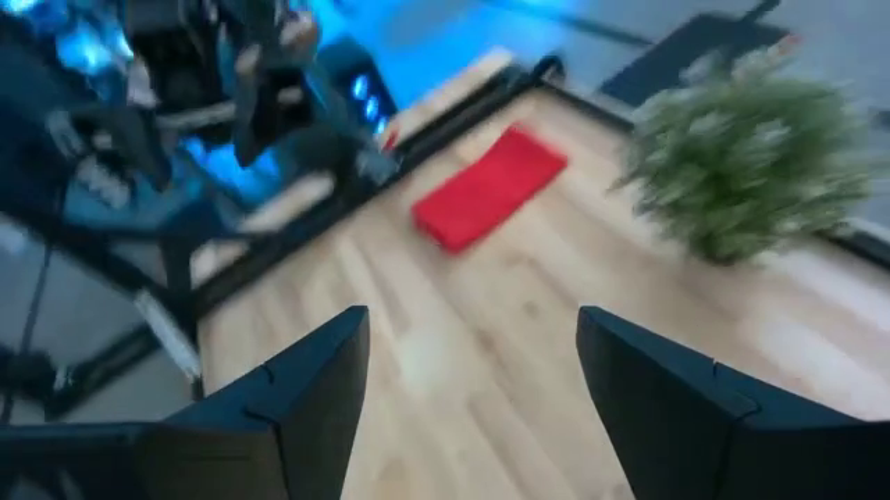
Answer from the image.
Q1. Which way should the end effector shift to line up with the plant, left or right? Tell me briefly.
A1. To center on the plant, the arm must translate right.

